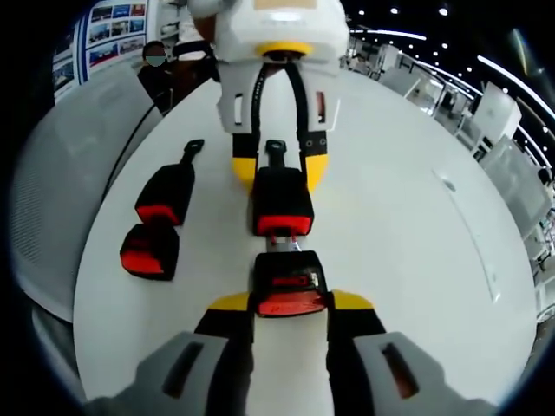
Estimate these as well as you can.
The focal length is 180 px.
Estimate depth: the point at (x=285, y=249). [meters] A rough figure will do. approximately 0.15 m
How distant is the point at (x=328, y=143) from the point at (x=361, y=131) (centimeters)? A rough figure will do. approximately 11 cm
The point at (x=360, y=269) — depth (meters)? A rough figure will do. approximately 0.15 m
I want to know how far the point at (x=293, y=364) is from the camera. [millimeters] approximately 101 mm
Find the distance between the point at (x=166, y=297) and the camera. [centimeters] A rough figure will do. approximately 12 cm
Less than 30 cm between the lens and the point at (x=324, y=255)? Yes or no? yes
